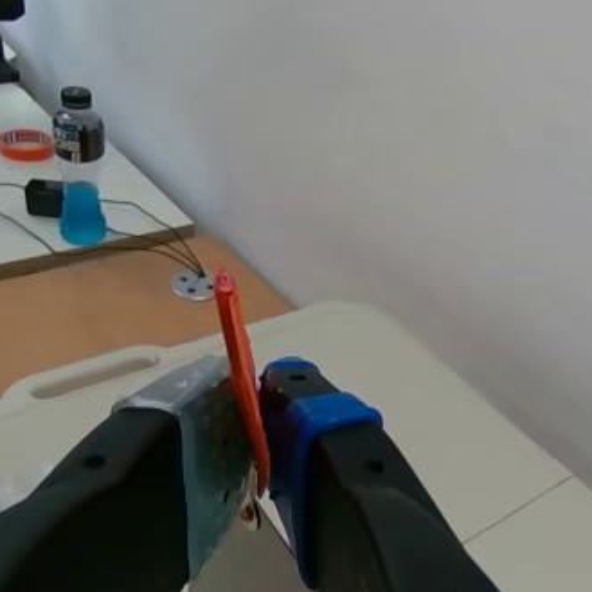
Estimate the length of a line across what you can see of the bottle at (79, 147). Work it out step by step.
True span ~ 22.7 cm
Opposite edges: (76, 86), (86, 244)
Span in the image = sqrt((86 - 76)**2 + (244 - 86)**2) = 158 px
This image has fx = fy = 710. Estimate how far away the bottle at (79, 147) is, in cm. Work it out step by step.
Depth = focal length * true span / span in the image = 710 * 22.7 / 158 = 102.0 cm
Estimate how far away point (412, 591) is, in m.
0.07
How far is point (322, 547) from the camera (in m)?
0.10
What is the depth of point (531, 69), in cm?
63.7
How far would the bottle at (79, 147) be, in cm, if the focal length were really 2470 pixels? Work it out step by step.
Depth = focal length * true span / span in the image = 2470 * 22.7 / 158 = 354.9 cm
